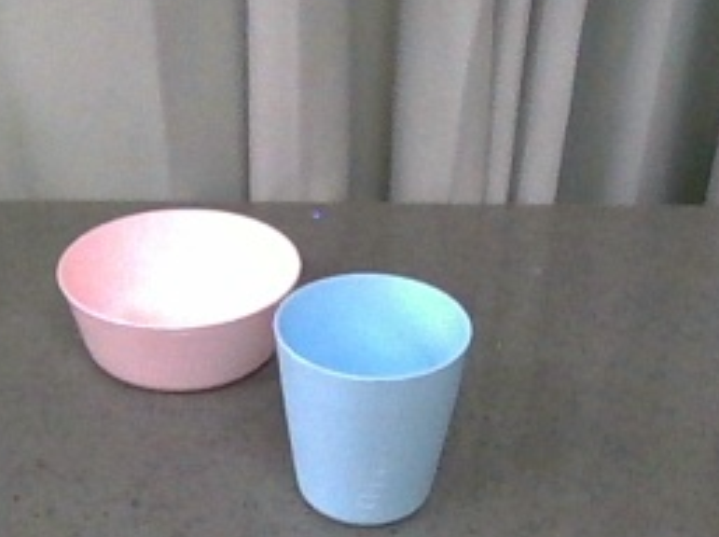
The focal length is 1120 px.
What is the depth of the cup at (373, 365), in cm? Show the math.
Physical span ~ 10.4 cm
Opposite edges: (373, 275), (373, 524)
Apparent span = 524 - 275 = 249 px
Distance = focal length * physical span / apparent span = 1120 * 10.4 / 249 = 46.8 cm
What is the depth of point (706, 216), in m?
0.71
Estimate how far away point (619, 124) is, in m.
0.71
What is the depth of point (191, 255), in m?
0.61
